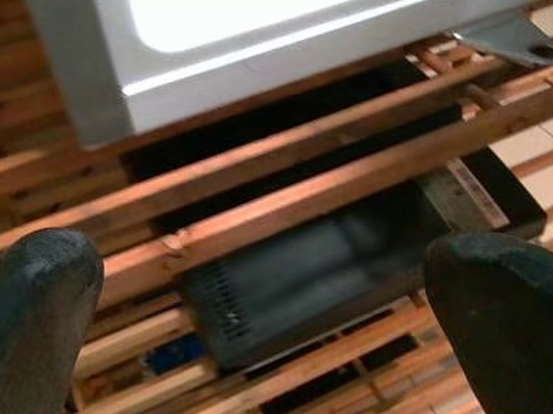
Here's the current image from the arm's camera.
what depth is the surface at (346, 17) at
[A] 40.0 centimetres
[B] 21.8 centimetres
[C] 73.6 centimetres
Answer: [B] 21.8 centimetres
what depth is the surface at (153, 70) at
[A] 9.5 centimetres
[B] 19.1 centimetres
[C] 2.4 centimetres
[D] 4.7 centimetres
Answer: [B] 19.1 centimetres
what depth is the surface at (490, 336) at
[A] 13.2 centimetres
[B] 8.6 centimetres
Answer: [B] 8.6 centimetres
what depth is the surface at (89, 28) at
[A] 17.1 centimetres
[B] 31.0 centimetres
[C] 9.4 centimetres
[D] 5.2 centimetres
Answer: [A] 17.1 centimetres
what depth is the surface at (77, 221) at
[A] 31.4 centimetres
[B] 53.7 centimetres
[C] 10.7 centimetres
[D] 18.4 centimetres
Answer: [D] 18.4 centimetres
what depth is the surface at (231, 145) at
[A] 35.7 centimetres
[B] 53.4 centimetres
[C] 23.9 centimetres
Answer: [C] 23.9 centimetres
